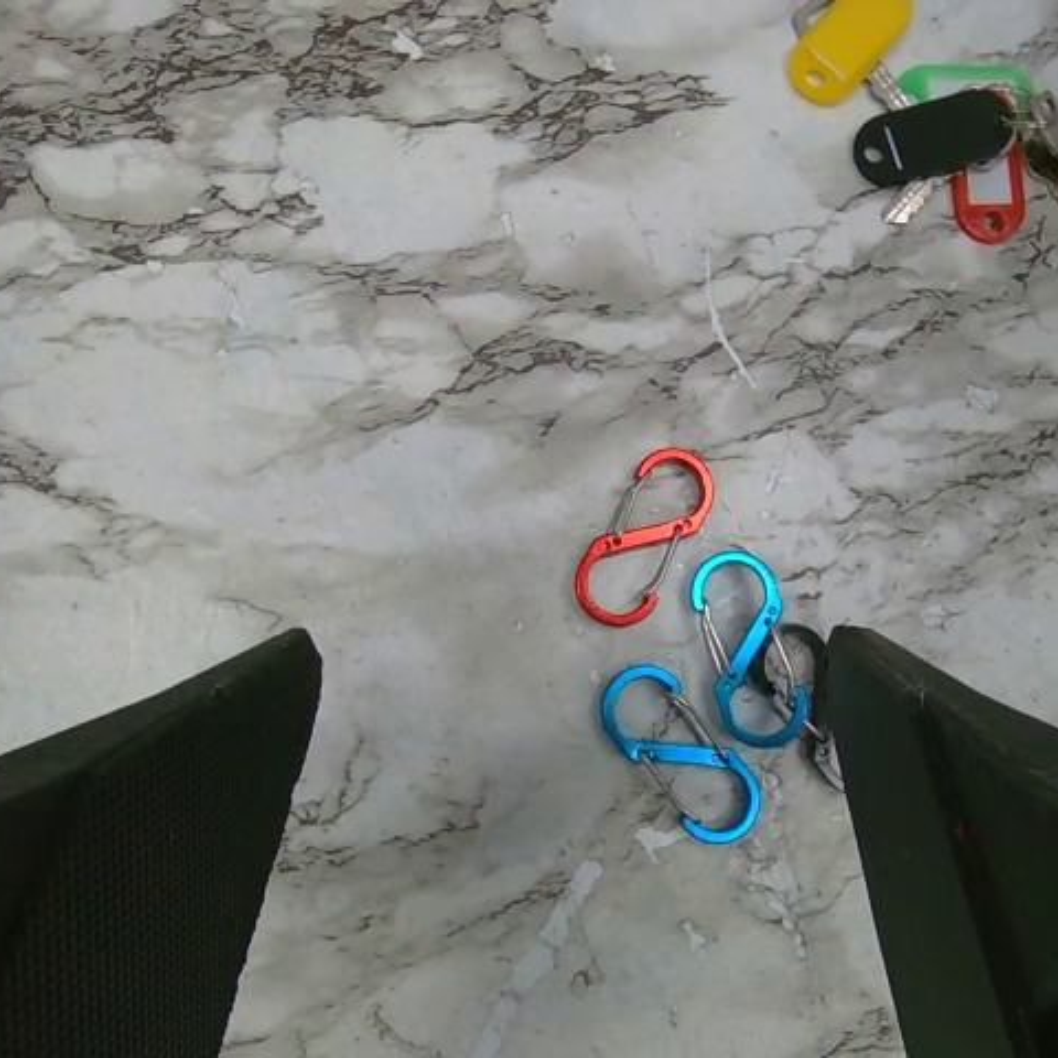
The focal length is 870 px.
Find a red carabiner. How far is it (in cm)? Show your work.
Pixel: (618, 538)
Edges: (598, 618), (694, 452)
Apparent span = √((694 − 598)² + (618 − 452)²) = 192 px
Physical span ≈ 5.1 cm
Depth = focal length × physical span / apparent span = 870 × 5.1 / 192 = 23.1 cm
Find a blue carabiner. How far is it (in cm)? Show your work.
Pixel: (706, 754)
Edges: (618, 675), (743, 831)
Apparent span = √((743 − 618)² + (831 − 675)²) = 200 px
Physical span ≈ 5.1 cm
Depth = focal length × physical span / apparent span = 870 × 5.1 / 200 = 22.2 cm
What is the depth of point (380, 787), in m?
0.208
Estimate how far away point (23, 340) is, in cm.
20.5
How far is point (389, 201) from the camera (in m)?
0.228
